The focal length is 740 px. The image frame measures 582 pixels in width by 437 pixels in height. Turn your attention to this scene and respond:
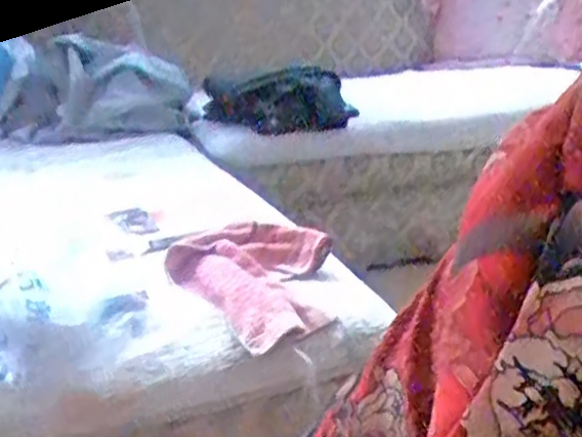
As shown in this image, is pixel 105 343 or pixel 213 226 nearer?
pixel 105 343

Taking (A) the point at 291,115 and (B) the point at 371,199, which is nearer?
(A) the point at 291,115

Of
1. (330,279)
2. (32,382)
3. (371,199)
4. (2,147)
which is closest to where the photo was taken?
(32,382)

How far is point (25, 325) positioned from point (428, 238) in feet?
4.69

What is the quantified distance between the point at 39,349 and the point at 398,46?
2.00m

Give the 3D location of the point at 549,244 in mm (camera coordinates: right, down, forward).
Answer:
(73, 7, 207)

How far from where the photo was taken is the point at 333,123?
1.78 m

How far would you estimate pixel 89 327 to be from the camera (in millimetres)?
729

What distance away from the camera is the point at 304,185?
5.893 ft

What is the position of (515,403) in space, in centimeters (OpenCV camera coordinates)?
(6.1, 5.0, 19.8)

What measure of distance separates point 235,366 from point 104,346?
0.13 m

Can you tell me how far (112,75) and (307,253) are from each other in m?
0.79

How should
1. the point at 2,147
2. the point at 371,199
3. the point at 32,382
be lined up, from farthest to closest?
the point at 371,199 > the point at 2,147 > the point at 32,382

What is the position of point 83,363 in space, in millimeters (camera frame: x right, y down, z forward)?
(-202, 141, 724)

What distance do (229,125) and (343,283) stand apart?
83.0 cm

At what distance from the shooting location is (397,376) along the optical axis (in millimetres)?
269

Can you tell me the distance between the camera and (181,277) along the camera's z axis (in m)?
0.88

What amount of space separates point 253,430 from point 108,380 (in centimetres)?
15.8

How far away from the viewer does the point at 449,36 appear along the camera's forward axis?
274.1 centimetres

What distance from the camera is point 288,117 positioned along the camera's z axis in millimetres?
1696

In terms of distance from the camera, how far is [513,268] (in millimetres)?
213

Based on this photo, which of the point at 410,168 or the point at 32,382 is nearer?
the point at 32,382

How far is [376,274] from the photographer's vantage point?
192.5 cm
